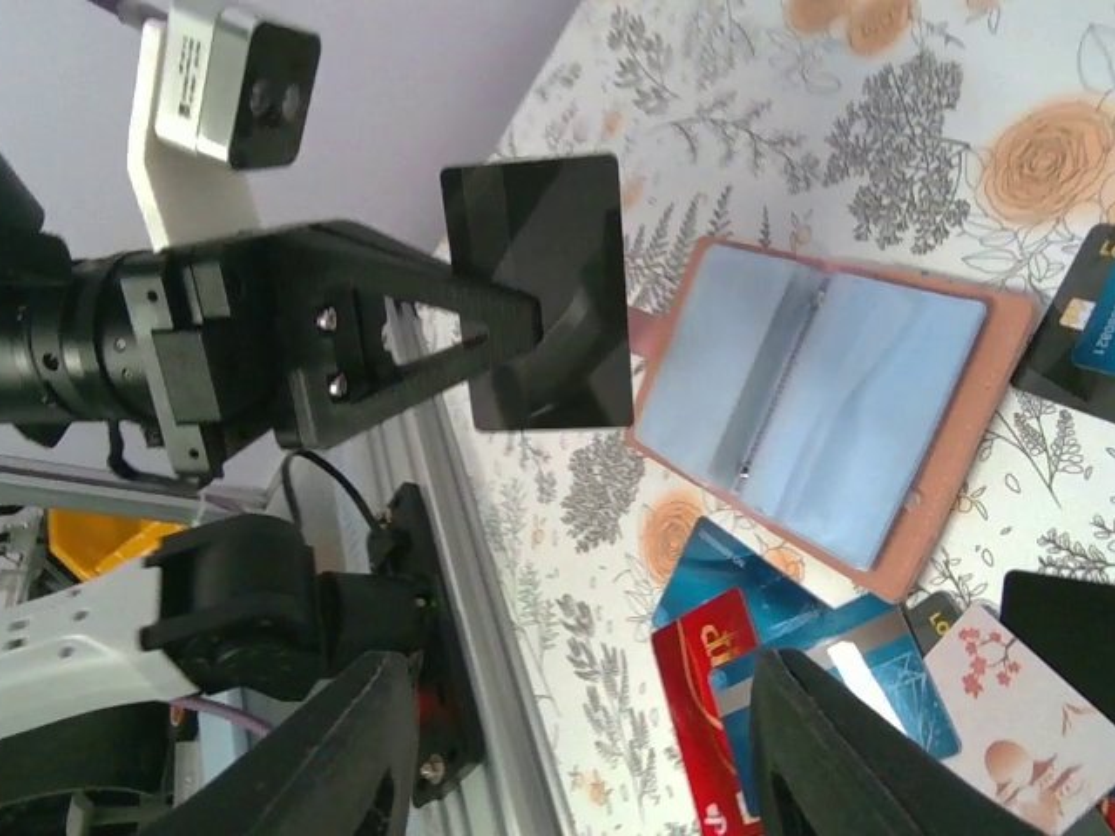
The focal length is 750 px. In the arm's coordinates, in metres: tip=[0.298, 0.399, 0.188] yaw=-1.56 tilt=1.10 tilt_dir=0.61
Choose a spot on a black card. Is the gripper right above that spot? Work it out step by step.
Black card: at (533, 234)
Spot straight below the gripper: (1081, 710)
Gap right in the image ≈ -0.078 m
Gap up in the image ≈ 0.135 m
Image right, in the arm's axes = (cos(yaw), sin(yaw)) = (cos(-1.56), sin(-1.56)) = (0.011, -1.000)
Image up, in the arm's axes = (-sin(yaw), cos(yaw)) = (1.000, 0.011)
Move = gap right × image right + gap up × image up = -0.078 × (0.011, -1.000) + 0.135 × (1.000, 0.011) = (0.134, 0.079) m
New position = tip + move = (0.298, 0.399) + (0.134, 0.079) = (0.432, 0.478) m
Distance to move = √(0.134² + 0.079²) = 0.156 m
Lined up (within 0.02 m)? 0.156 ≥ 0.02, so no
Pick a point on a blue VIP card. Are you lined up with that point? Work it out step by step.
Blue VIP card: at (858, 640)
Spot straight below the gripper: (1081, 710)
Gap right in the image ≈ -0.064 m
Gap up in the image ≈ 0.024 m
Image right, in the arm's axes = (cos(yaw), sin(yaw)) = (cos(-1.56), sin(-1.56)) = (0.011, -1.000)
Image up, in the arm's axes = (-sin(yaw), cos(yaw)) = (1.000, 0.011)
Move = gap right × image right + gap up × image up = -0.064 × (0.011, -1.000) + 0.024 × (1.000, 0.011) = (0.023, 0.064) m
New position = tip + move = (0.298, 0.399) + (0.023, 0.064) = (0.321, 0.463) m
Distance to move = √(0.023² + 0.064²) = 0.068 m
Lined up (within 0.02 m)? 0.068 ≥ 0.02, so no
